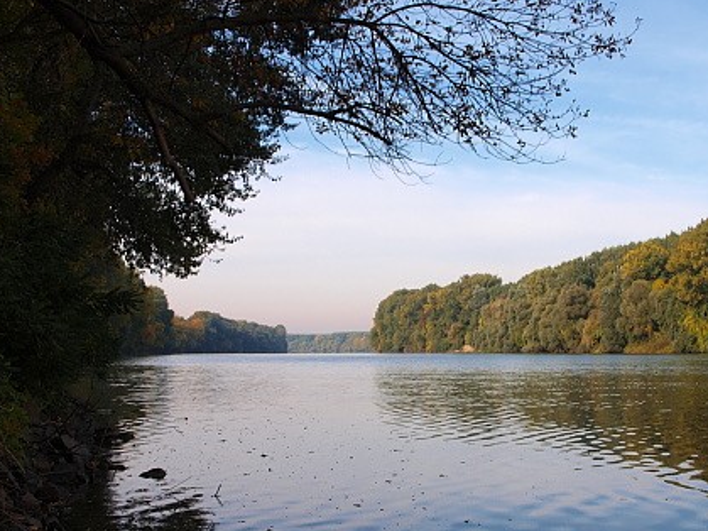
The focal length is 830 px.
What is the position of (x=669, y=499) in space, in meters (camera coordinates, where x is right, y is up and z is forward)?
(5.14, -3.81, 12.92)

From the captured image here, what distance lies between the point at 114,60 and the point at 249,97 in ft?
7.75

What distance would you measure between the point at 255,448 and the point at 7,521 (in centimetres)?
990

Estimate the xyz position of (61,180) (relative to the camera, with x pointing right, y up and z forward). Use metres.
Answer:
(-6.18, 1.76, 18.33)

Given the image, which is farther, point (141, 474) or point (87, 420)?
point (87, 420)

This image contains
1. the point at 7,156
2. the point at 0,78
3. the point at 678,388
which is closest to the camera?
the point at 7,156

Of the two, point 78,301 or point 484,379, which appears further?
point 484,379

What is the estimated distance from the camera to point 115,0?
9849 millimetres

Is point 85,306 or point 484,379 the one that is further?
point 484,379

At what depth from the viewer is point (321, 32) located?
364 inches

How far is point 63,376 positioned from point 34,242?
2.02m

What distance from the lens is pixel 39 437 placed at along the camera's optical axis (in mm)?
17703

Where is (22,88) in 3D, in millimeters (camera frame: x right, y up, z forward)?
(-6261, 3304, 16591)

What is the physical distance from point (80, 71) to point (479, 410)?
18.1 m

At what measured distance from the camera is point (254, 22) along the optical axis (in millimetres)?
8741

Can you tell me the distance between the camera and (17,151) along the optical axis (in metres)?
15.1

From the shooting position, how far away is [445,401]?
3482 centimetres

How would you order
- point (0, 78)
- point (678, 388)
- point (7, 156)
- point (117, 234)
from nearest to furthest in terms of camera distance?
1. point (7, 156)
2. point (0, 78)
3. point (117, 234)
4. point (678, 388)

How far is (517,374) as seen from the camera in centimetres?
5958

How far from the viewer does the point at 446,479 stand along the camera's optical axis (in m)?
15.4

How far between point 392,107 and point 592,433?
15208mm

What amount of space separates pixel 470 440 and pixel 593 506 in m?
8.63

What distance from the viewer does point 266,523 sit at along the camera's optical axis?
1195 centimetres
